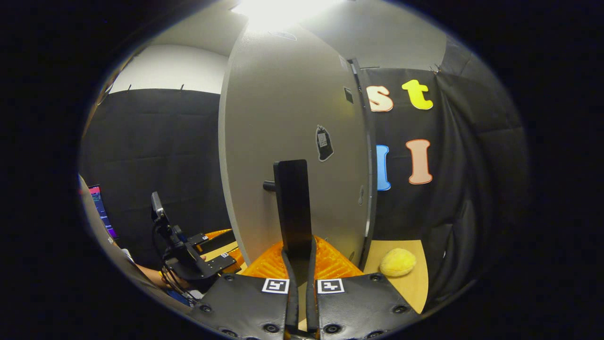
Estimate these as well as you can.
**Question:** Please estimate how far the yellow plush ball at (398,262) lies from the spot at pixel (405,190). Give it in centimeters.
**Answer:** 53.1 centimeters

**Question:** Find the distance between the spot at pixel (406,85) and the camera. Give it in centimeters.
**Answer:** 70.9 centimeters

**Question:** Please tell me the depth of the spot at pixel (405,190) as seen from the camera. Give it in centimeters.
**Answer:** 80.4 centimeters

